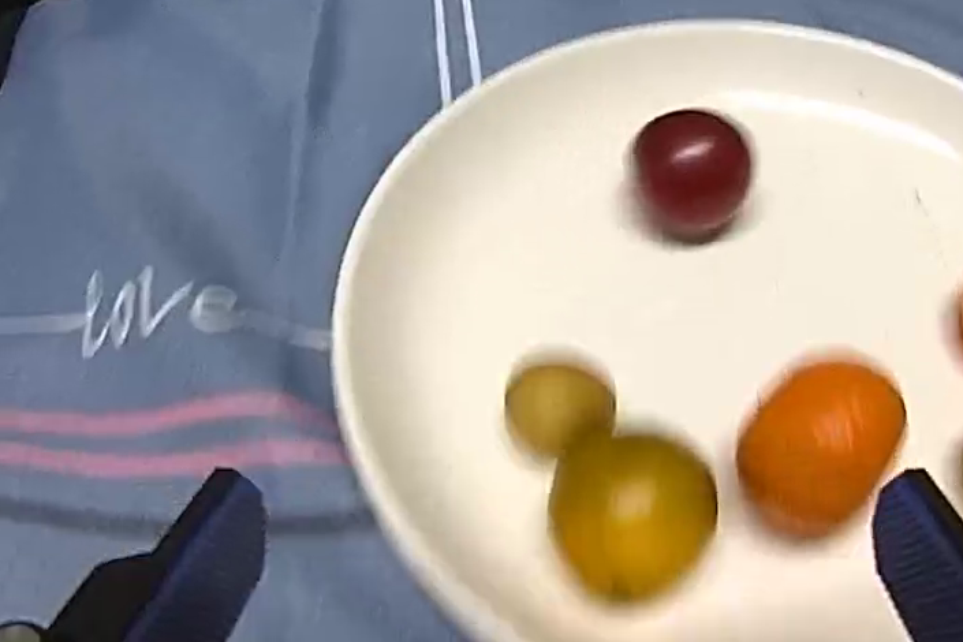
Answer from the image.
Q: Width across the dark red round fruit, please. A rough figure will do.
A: 3 cm
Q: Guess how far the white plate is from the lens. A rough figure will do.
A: 26 cm
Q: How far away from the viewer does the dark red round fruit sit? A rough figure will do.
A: 24 cm
